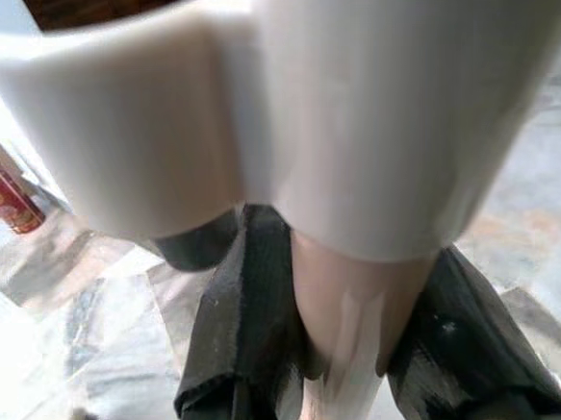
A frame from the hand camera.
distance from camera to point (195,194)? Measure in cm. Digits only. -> 5.9
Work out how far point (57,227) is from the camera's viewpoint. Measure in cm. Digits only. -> 128.9
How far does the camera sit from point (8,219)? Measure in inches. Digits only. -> 49.2
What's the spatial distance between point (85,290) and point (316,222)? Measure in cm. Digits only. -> 115.7
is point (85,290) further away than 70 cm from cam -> yes
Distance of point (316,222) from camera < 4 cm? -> no
